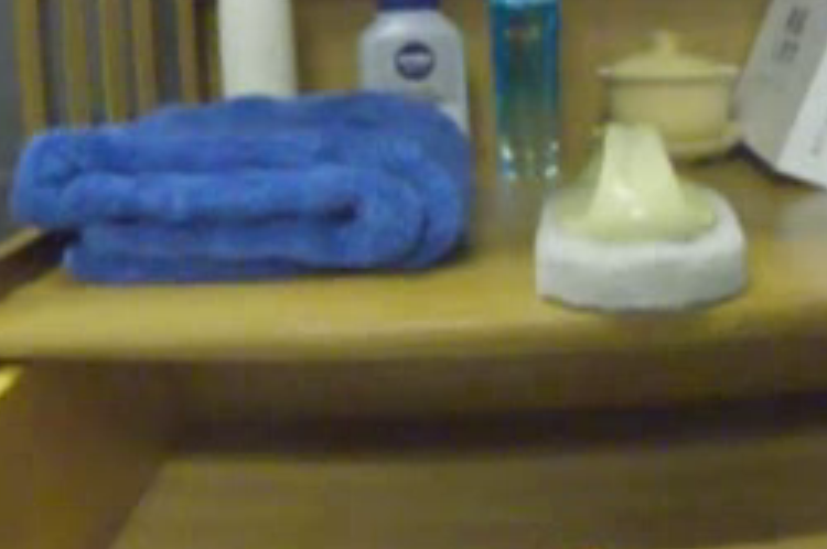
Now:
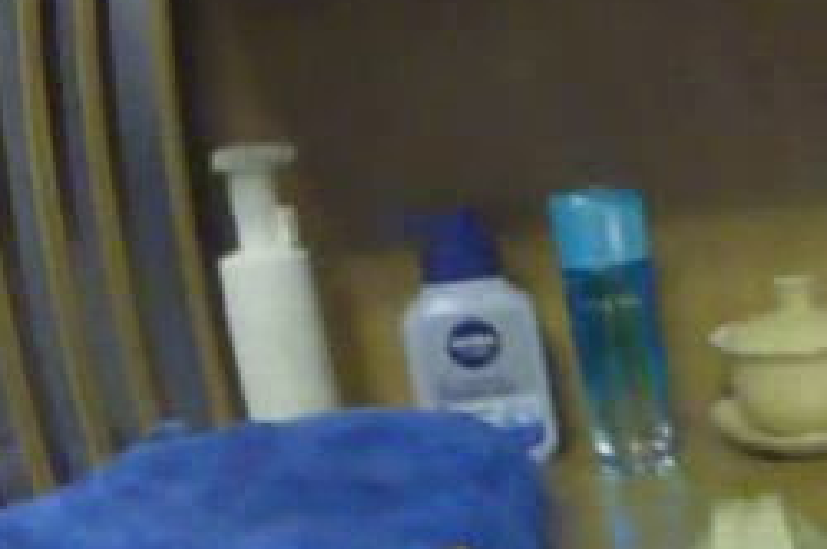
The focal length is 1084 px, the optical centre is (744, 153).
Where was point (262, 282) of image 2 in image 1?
[252, 4]
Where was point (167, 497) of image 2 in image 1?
[208, 122]
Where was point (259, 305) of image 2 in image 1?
[247, 22]
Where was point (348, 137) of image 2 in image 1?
out of view
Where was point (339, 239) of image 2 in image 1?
out of view
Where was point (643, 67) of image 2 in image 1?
out of view
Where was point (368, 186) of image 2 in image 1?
out of view
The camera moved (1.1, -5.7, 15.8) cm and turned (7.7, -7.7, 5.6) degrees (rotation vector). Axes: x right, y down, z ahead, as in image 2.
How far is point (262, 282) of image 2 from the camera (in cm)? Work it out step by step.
Same point in image 1: (252, 4)
Lens distortion: too large to triangulate
Depth ~ 45.1 cm
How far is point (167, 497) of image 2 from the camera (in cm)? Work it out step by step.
Same point in image 1: (208, 122)
Lens distortion: too large to triangulate
Depth ~ 28.6 cm
